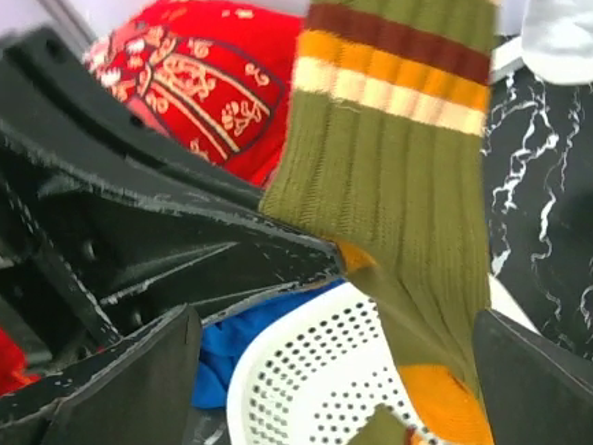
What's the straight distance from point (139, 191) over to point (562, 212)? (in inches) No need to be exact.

I get 18 in.

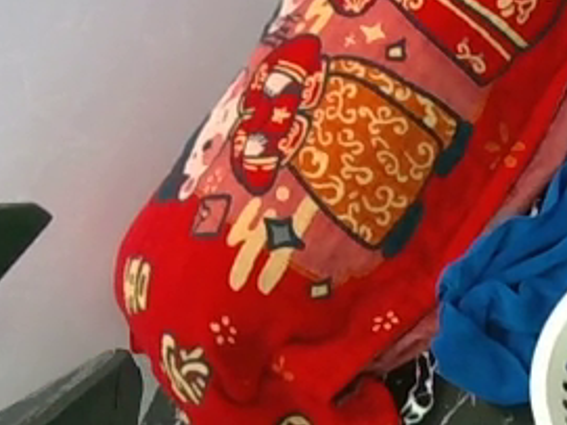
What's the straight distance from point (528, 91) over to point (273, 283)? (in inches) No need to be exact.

I get 10 in.

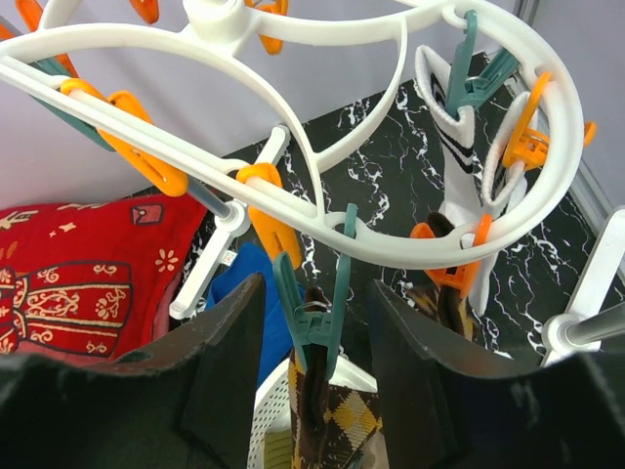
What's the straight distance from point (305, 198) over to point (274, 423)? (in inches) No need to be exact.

I get 14 in.

